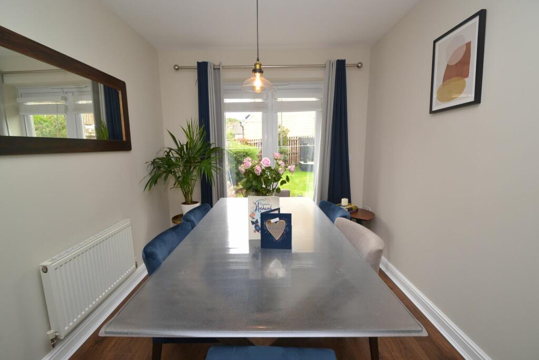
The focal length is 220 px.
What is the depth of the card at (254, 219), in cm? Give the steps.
Endpoints: (259, 196), (259, 239)
True size ≈ 25.4 cm
Size in pixels = 239 − 196 = 43 px
Depth = focal length × true size ÷ size in pixels = 220 × 25.4 ÷ 43 = 130.0 cm
